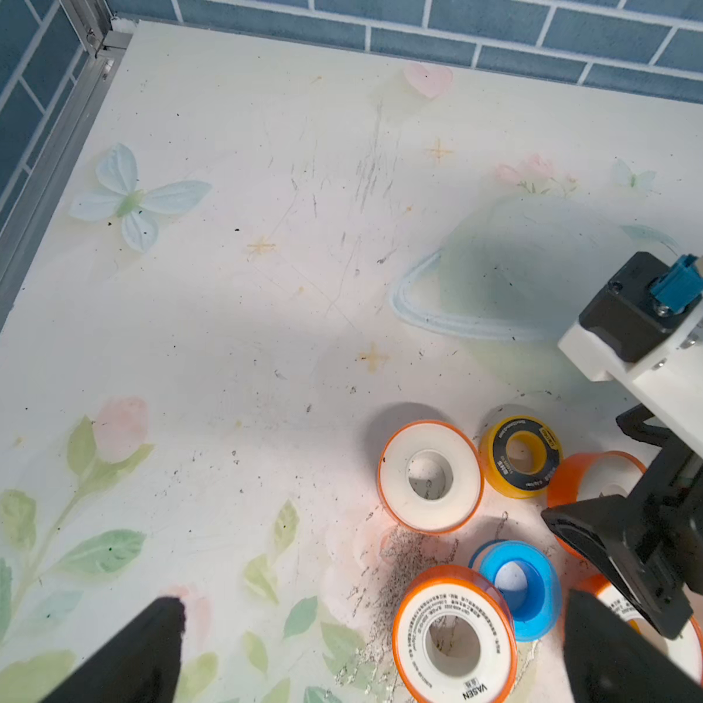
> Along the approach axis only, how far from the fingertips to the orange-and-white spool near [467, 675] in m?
0.067 metres
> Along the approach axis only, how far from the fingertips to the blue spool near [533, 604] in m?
0.105 metres
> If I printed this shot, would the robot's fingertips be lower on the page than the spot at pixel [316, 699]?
no
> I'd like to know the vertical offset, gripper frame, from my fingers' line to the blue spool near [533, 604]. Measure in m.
0.153 metres down
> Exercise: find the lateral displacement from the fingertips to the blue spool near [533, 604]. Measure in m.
0.107 metres to the right
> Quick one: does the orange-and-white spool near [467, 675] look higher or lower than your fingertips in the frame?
lower
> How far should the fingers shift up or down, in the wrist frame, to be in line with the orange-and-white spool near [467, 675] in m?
0.157 metres down
